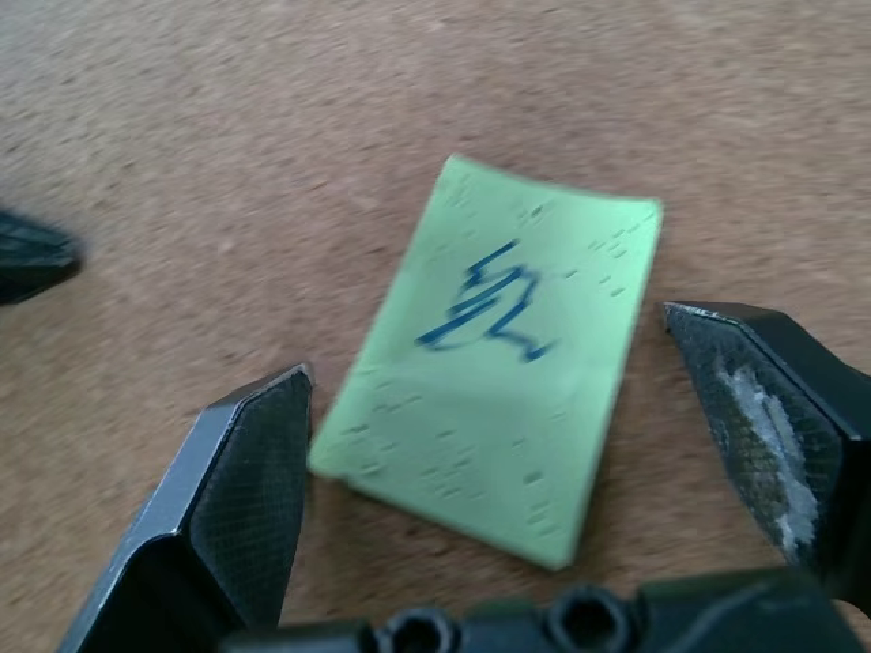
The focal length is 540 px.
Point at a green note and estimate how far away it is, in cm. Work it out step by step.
Pixel: (470, 415)
Edges: (376, 322), (616, 387)
Apparent size = √((616 − 376)² + (387 − 322)²) = 249 px
Physical size ≈ 5.2 cm
Depth = focal length × physical size / apparent size = 540 × 5.2 / 249 = 11.3 cm
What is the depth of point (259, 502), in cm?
7.6
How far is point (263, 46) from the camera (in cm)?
16.2
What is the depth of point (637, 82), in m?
0.134
